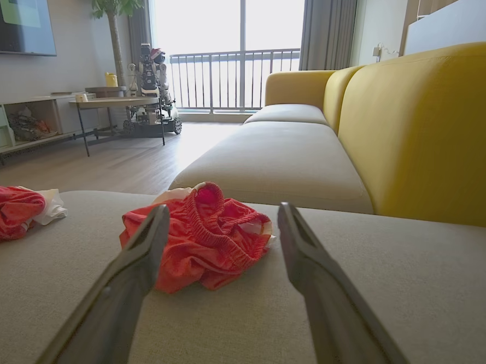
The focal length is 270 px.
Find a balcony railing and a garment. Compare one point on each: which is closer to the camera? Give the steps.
Balcony railing: at (215, 78), depth ≈ 416.6 cm
Garment: at (220, 236), depth ≈ 29.3 cm
Compare the depths: 29.3 < 416.6
Closer: garment
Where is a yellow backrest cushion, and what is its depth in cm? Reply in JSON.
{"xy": [452, 135], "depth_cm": 52.3}
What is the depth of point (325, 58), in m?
3.45
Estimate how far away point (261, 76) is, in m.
3.94
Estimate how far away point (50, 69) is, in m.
2.77
